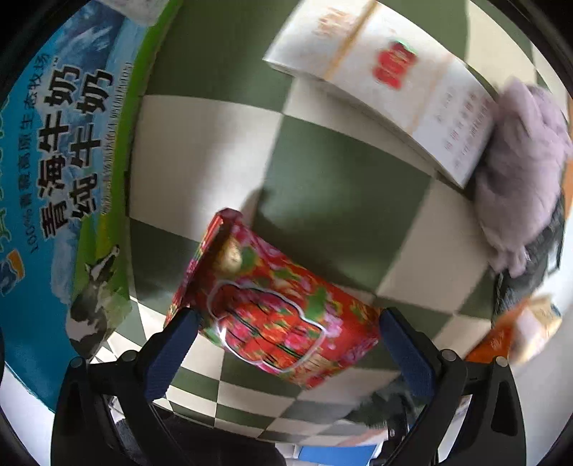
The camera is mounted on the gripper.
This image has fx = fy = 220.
Q1. What's the distance from my viewpoint to the point at (347, 198) (mm)? Roughly is fine. Format: JSON
A1. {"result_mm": 92}

Q2. Distance of the red floral packet at (283, 308) from camera < 200 mm? Format: JSON
A2. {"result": true}

Q3. How much farther away does the point at (295, 345) sit than the point at (250, 115) (mm)? Roughly is fine. Format: JSON
A3. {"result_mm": 21}

Q4. From the camera, how far is the point at (244, 331) (mm)? Roughly is fine. Format: JSON
A4. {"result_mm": 101}

Q5. Depth reading at the point at (415, 243) (mm)? Roughly is fine. Format: JSON
A5. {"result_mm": 98}

Q6. I need the actual distance from the red floral packet at (283, 308) to the point at (244, 331), not the on-screen one. Use mm. Roughly is fine. Format: JSON
A6. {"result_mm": 25}

Q7. what depth is the point at (385, 195) at
Use mm. Roughly is fine. Format: JSON
A7. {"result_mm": 90}

